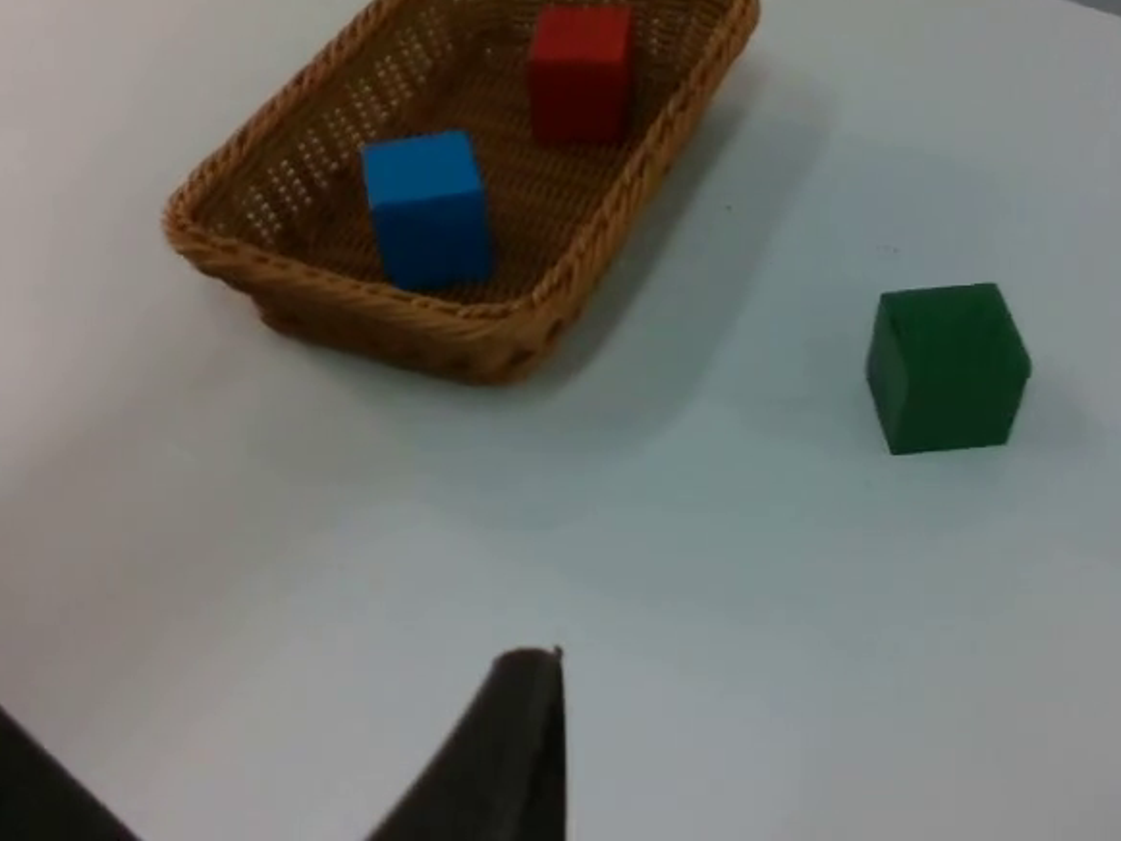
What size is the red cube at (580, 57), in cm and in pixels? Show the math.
True span ≈ 6.9 cm
Edges: (580, 6), (580, 141)
Apparent span = 141 − 6 = 135 px
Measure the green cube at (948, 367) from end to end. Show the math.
True span ≈ 6.7 cm
Edges: (941, 287), (956, 448)
Apparent span = √((956 − 941)² + (448 − 287)²) = 162 px
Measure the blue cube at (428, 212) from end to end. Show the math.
True span ≈ 6.9 cm
Edges: (417, 138), (441, 287)
Apparent span = √((441 − 417)² + (287 − 138)²) = 151 px
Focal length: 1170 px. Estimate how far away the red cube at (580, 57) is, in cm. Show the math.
Distance from the camera = focal length × true span / apparent span = 1170 × 6.9 / 135 = 59.8 cm
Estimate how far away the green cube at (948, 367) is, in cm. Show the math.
Distance from the camera = focal length × true span / apparent span = 1170 × 6.7 / 162 = 48.4 cm
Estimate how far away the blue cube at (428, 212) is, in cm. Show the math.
Distance from the camera = focal length × true span / apparent span = 1170 × 6.9 / 151 = 53.5 cm
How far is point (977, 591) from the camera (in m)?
0.449
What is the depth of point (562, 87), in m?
0.605
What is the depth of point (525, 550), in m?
0.470
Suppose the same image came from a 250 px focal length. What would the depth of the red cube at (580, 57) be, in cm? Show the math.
Distance from the camera = focal length × true span / apparent span = 250 × 6.9 / 135 = 12.8 cm
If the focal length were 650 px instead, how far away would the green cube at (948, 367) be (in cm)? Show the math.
Distance from the camera = focal length × true span / apparent span = 650 × 6.7 / 162 = 26.9 cm
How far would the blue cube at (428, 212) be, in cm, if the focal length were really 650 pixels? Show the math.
Distance from the camera = focal length × true span / apparent span = 650 × 6.9 / 151 = 29.7 cm
